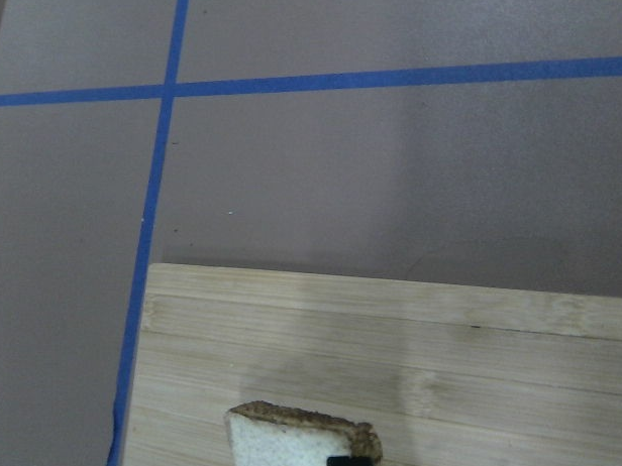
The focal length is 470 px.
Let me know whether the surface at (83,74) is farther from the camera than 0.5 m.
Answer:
Nope
